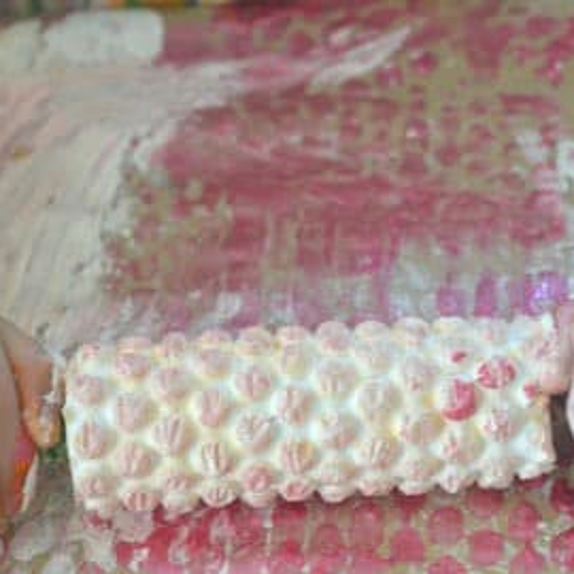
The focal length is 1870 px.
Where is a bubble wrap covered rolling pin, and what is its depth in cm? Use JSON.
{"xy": [311, 411], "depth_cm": 50.8}
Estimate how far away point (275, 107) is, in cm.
63.6
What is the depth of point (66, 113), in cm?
63.9
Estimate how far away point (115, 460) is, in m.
0.505
